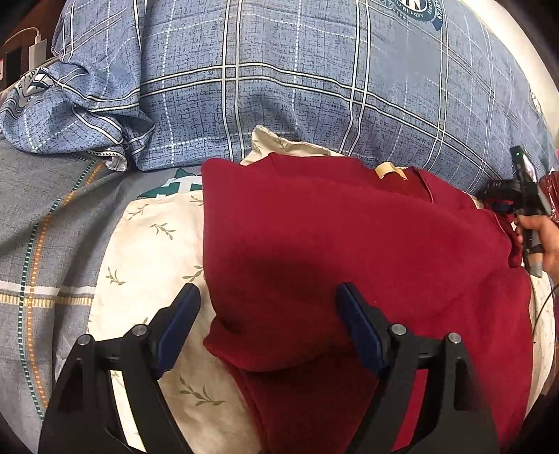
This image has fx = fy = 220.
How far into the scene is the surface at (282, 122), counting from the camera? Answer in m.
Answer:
0.212 meters
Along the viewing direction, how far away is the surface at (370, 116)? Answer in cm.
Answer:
20.7 centimeters
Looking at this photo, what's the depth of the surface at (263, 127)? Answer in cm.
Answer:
20.5 centimeters
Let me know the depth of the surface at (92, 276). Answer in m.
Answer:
0.127 meters
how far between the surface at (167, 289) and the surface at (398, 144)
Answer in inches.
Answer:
11.7 inches
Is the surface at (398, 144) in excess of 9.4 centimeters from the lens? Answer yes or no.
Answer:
yes
